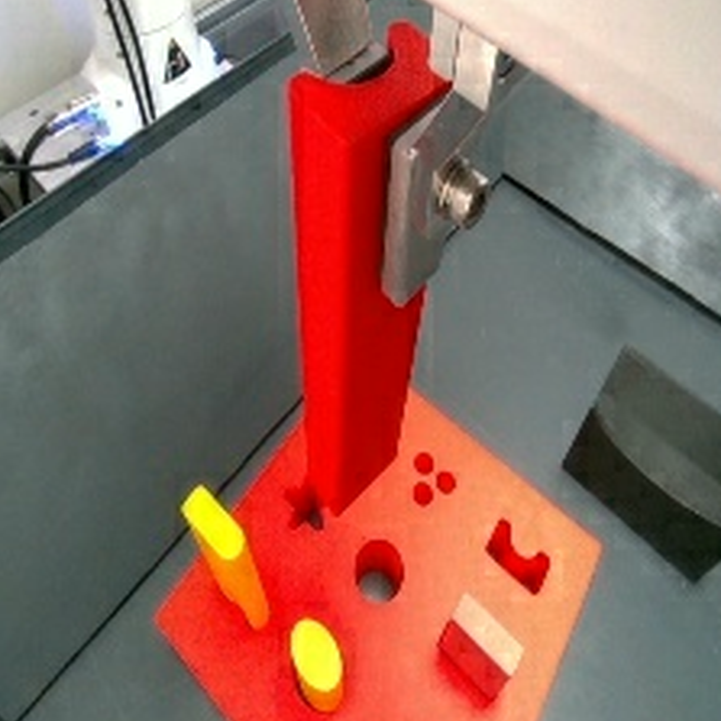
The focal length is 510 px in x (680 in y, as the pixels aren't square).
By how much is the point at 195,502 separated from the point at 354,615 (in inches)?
5.28

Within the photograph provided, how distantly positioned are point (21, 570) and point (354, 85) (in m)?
0.365

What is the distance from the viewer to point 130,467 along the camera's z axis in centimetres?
39.2

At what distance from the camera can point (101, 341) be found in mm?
375

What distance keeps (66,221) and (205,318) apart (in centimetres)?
11.7

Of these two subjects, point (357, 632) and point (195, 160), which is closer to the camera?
point (357, 632)

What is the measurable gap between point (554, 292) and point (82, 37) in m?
0.722

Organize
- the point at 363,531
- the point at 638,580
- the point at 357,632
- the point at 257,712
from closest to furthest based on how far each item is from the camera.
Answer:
the point at 257,712 → the point at 357,632 → the point at 363,531 → the point at 638,580

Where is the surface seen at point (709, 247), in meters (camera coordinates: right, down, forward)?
(0.363, -0.089, 0.530)

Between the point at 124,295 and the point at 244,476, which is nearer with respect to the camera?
the point at 124,295

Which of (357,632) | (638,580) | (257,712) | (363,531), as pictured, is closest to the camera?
(257,712)

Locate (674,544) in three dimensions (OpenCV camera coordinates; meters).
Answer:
(0.249, 0.110, 0.408)

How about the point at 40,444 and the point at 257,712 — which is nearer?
the point at 257,712

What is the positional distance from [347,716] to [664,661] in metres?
0.245

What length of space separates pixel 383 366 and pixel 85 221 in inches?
11.21

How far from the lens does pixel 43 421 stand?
1.160ft

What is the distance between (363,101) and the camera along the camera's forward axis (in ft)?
0.416

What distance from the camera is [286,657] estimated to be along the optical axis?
1.103ft

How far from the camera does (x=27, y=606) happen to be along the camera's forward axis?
35.5 centimetres

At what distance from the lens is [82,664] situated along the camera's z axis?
1.236ft

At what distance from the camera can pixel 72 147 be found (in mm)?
568

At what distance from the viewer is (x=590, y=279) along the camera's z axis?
0.563 metres

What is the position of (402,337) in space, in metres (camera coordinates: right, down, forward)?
(0.015, -0.006, 0.185)
